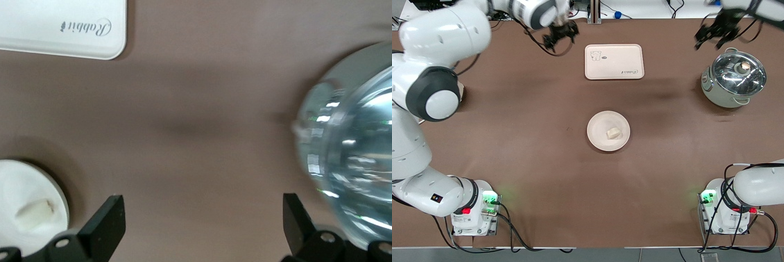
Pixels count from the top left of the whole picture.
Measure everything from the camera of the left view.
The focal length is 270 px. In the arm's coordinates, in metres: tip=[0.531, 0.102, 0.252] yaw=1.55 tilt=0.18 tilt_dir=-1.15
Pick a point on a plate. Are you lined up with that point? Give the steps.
Plate: pixel (54, 186)
Spot straight below the gripper: (239, 107)
Gap right in the image ≈ -0.325 m
Gap up in the image ≈ -0.143 m
Image right, in the arm's axes = (cos(yaw), sin(yaw)) = (cos(1.55), sin(1.55)) = (0.021, 1.000)
Image up, in the arm's axes = (-sin(yaw), cos(yaw)) = (-1.000, 0.021)
Move = gap right * image right + gap up * image up = -0.325 * (0.021, 1.000) + (-0.143) * (-1.000, 0.021) = (0.136, -0.328) m
Goal = tip + move = (0.531, 0.102) + (0.136, -0.328) = (0.667, -0.226) m
Distance to move = sqrt(0.136^2 + (-0.328)^2) = 0.355 m
Lined up (within 0.02 m)? 0.355 >= 0.02, so no
